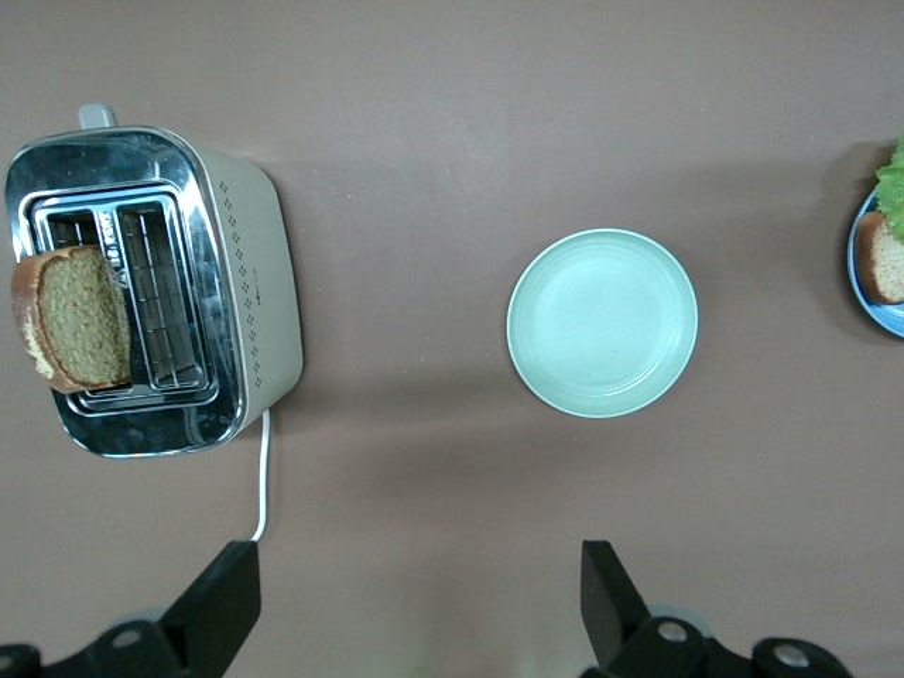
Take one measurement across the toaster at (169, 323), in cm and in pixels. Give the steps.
Actual span ≈ 24.6 cm
Opposite edges: (121, 126), (201, 448)
Span in pixels = √((201 − 121)² + (448 − 126)²) = 332 px
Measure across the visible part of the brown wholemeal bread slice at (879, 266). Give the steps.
Actual span ≈ 9.1 cm
Opposite edges: (879, 212), (879, 302)
Span in pixels = 302 − 212 = 90 px
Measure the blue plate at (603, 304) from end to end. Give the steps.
Actual span ≈ 19.8 cm
Opposite edges: (507, 323), (697, 323)
Span in pixels = 697 − 507 = 190 px
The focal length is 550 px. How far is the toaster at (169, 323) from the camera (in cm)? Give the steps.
Distance from the camera = focal length × actual span / span in pixels = 550 × 24.6 / 332 = 40.8 cm
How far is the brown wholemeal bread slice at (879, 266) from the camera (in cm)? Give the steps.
Distance from the camera = focal length × actual span / span in pixels = 550 × 9.1 / 90 = 55.6 cm
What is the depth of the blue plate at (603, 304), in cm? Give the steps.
Distance from the camera = focal length × actual span / span in pixels = 550 × 19.8 / 190 = 57.3 cm
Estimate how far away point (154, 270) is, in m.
0.42
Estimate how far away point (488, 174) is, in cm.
56.6
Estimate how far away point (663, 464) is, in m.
0.62
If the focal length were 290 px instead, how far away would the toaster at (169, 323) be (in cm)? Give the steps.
Distance from the camera = focal length × actual span / span in pixels = 290 × 24.6 / 332 = 21.5 cm
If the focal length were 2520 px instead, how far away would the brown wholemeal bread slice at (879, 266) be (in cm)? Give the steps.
Distance from the camera = focal length × actual span / span in pixels = 2520 × 9.1 / 90 = 254.8 cm
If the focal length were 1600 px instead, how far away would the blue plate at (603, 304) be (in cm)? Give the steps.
Distance from the camera = focal length × actual span / span in pixels = 1600 × 19.8 / 190 = 166.7 cm
